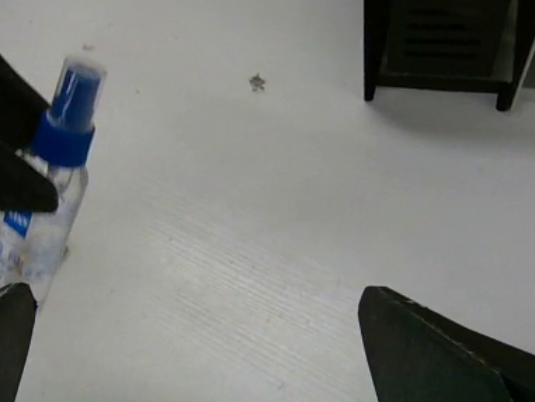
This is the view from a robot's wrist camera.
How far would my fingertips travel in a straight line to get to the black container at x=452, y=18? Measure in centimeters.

32.8 centimeters from the fingertips.

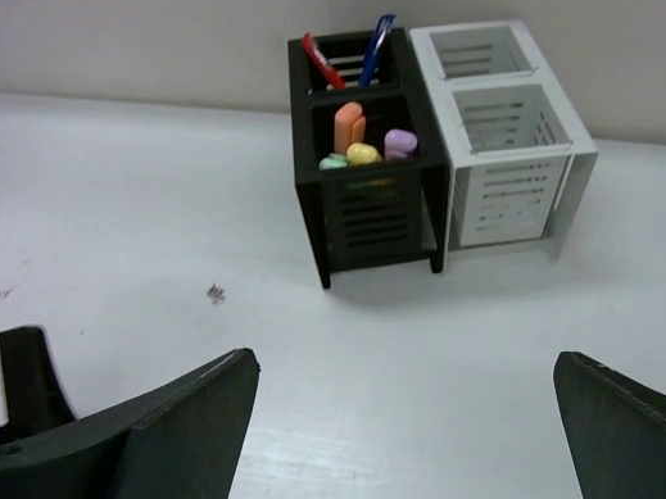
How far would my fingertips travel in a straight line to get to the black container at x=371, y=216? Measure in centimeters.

26.2 centimeters from the fingertips.

